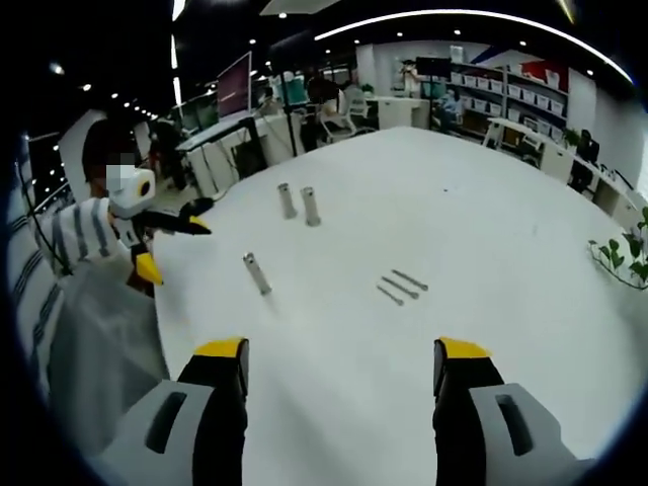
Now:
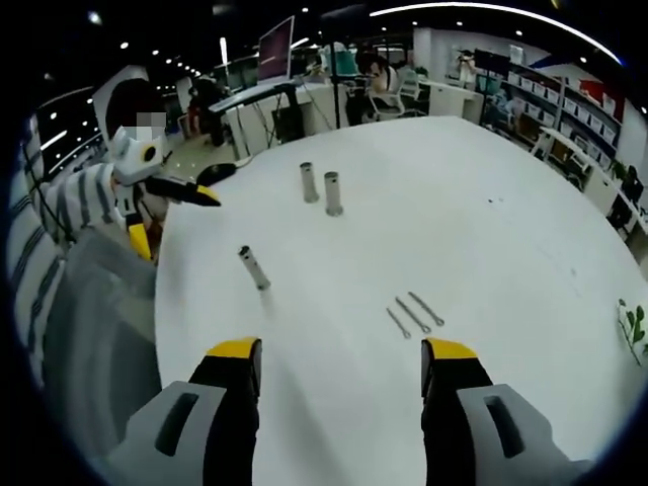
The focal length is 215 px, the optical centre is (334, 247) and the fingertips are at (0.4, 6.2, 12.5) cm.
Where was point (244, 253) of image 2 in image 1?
[248, 258]
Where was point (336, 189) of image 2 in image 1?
[313, 202]
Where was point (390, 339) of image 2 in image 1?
[384, 311]
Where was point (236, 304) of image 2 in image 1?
[242, 311]
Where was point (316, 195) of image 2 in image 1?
[294, 211]
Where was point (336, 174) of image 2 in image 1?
[311, 189]
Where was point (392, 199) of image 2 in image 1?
[361, 205]
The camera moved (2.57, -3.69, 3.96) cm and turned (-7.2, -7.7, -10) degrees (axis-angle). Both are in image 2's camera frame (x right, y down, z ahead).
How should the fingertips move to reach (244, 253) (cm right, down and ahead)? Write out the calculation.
Match in image 1: (248, 258)
Lens distortion: small
Without the rotation = (248, 258) rotated by (7.2, 7.7, 10) degrees = (281, 219)
Shift in x = 281 - 244 = 37 px
Pixels from centre = 281 - 334 = -53 px
Depth = (focal length * move right - pixels from centre * move ahead) / shift = (215 * 2.57 - (-53) * 3.96) / 37 = (552.55 - (-209.88)) / 37 = 762.43 / 37 = 20.6 cm
Right of the camera ~ -9.2 cm
Down from the camera ~ 0.6 cm
Offset = (right, down, depth) - fingertips = (-9.2, 0.6, 20.6) - (0.4, 6.2, 12.5) = (-9.6, -5.6, 8.1) cm
Would the fingertips close on that exact spot? no
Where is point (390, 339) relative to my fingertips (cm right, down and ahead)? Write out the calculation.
Match in image 1: (384, 311)
Lens distortion: too large to triangulate
Estimated depth ~ 19.1 cm
Right of the camera ~ 5.4 cm
Down from the camera ~ 9.0 cm
Offset = (right, down, depth) - fingertips = (5.4, 9.0, 19.1) - (0.4, 6.2, 12.5) = (5.0, 2.8, 6.6) cm
Would the fingertips close on that exact spot? no
